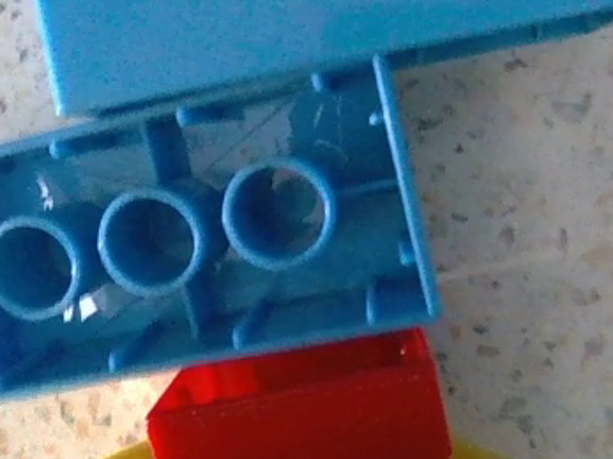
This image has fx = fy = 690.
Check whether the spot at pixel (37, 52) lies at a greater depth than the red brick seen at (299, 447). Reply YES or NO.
YES

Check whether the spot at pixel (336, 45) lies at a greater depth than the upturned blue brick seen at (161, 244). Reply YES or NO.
NO

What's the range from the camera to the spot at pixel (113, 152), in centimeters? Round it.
9

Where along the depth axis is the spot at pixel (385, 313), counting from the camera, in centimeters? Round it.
8

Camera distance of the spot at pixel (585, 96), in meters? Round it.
0.10

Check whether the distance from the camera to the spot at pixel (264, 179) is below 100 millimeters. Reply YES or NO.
YES

